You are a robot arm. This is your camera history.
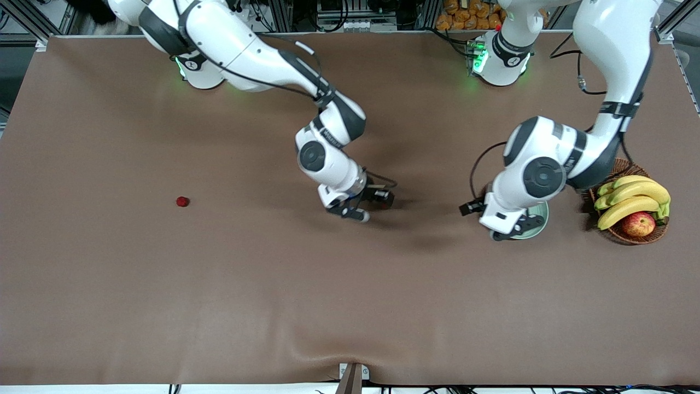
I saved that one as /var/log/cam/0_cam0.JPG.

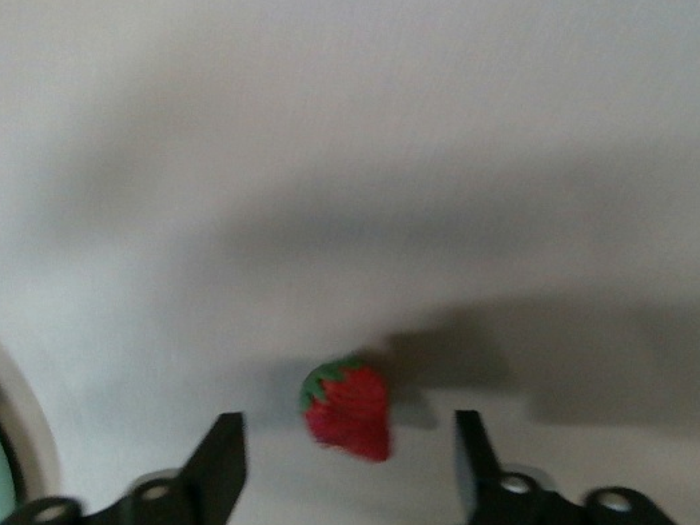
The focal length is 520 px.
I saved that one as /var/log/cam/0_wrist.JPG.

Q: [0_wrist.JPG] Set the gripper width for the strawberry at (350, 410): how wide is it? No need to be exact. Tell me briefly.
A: The strawberry at (350, 410) is roughly 0.03 metres across.
